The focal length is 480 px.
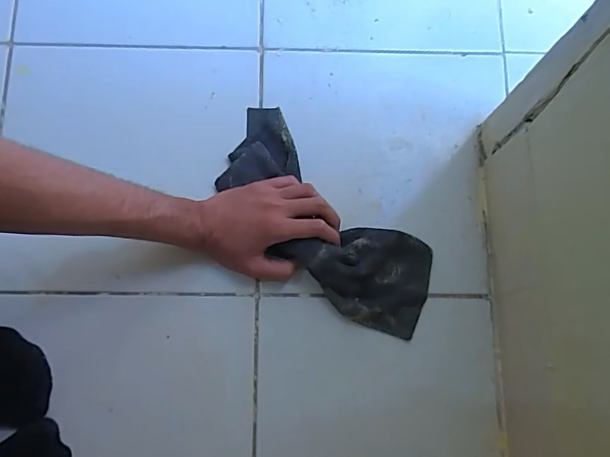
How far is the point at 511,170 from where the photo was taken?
51.2 centimetres

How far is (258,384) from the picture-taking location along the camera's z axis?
50.5cm

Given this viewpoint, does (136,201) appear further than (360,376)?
No

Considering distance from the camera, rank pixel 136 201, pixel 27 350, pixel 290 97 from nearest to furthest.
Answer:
1. pixel 136 201
2. pixel 27 350
3. pixel 290 97

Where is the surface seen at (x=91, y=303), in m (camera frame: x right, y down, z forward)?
(-0.230, 0.080, 0.511)

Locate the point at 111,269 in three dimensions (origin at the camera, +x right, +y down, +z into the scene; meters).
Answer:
(-0.212, 0.045, 0.521)

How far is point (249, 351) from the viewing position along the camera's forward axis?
0.512 m

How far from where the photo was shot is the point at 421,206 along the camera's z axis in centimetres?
55.1

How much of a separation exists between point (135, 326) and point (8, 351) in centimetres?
12.8

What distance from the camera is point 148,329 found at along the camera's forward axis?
50.9cm

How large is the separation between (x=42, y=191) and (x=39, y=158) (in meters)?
0.027

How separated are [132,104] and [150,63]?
2.23 inches

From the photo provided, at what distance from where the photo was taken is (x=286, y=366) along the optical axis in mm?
511

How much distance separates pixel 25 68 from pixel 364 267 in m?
0.474

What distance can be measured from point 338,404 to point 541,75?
37.5 cm

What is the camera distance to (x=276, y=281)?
52.4 cm

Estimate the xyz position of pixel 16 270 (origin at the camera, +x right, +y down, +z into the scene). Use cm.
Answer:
(-31.5, 4.5, 51.8)

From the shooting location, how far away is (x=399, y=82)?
599 millimetres

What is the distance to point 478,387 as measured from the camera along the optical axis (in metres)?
0.514

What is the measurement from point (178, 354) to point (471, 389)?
315mm

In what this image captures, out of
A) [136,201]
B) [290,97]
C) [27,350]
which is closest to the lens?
[136,201]

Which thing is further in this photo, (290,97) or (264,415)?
(290,97)

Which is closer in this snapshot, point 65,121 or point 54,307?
point 54,307
